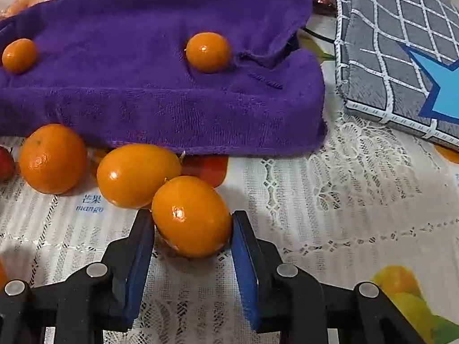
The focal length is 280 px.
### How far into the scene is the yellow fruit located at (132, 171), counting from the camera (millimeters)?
approximately 126 millimeters

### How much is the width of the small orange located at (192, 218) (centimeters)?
approximately 2.8 centimeters

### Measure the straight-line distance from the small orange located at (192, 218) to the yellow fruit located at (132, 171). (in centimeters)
approximately 3.9 centimeters

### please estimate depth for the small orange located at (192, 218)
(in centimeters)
approximately 10.3 centimeters

